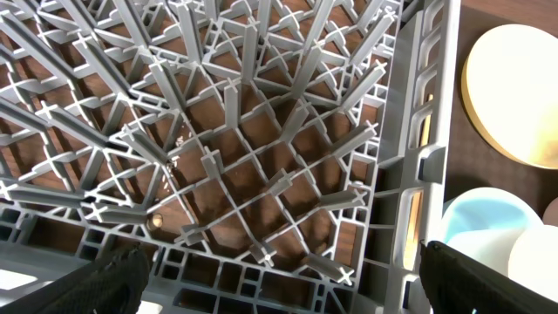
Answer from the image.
**Question:** Rotating the image by a full turn, which half holds the light blue bowl at column 486, row 208, left or right?
**Answer:** Right.

**Question:** Measured horizontally, which side edge of the photo is a longer distance from the yellow plate at column 510, row 69: right or left?
**Answer:** Left.

